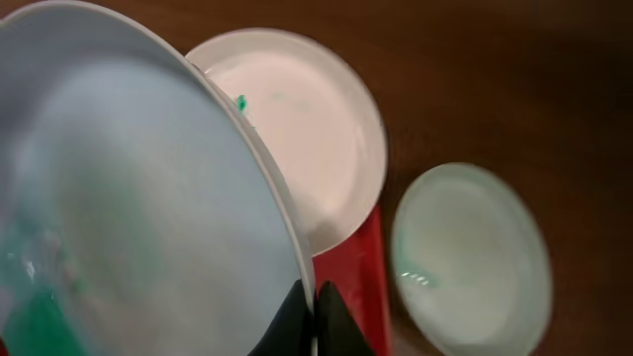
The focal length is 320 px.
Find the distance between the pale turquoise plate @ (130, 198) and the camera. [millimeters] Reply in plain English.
Somewhere near 128 mm.

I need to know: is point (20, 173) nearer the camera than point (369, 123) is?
Yes

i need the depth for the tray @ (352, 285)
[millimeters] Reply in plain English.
The depth is 267 mm.

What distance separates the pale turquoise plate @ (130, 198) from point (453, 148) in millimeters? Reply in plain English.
Approximately 340 mm.

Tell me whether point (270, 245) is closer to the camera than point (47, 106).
Yes

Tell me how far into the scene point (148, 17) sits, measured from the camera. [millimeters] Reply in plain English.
It's about 282 mm away.

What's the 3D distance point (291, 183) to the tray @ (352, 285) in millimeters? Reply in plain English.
~99 mm

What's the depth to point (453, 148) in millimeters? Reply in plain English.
The camera is 370 mm from point (453, 148).

